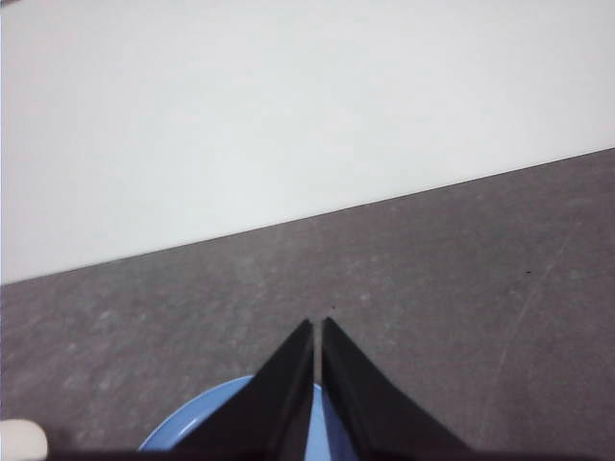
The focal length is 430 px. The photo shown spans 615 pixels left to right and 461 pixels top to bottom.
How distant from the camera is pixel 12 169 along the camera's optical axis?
0.770 metres

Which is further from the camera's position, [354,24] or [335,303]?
[354,24]

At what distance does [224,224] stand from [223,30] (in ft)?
1.069

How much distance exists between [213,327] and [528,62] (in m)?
0.590

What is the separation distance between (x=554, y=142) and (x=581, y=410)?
0.495 m

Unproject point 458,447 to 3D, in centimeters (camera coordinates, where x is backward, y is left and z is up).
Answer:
(-6.7, -2.2, -3.4)

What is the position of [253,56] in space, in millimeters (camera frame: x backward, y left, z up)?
(-663, 94, 264)

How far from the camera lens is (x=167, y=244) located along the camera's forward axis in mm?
824

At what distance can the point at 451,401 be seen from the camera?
0.367m

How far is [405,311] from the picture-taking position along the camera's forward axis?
1.591 ft

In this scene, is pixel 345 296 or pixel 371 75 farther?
pixel 371 75

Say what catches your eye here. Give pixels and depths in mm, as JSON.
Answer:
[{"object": "blue plate", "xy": [193, 414], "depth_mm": 408}, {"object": "white plate", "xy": [21, 441], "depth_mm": 442}]

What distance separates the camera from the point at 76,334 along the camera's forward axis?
638mm

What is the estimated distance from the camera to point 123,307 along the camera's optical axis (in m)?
0.674

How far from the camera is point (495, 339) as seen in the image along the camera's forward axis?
0.414 metres

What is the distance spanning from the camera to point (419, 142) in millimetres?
710

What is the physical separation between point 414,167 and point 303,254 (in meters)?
0.243
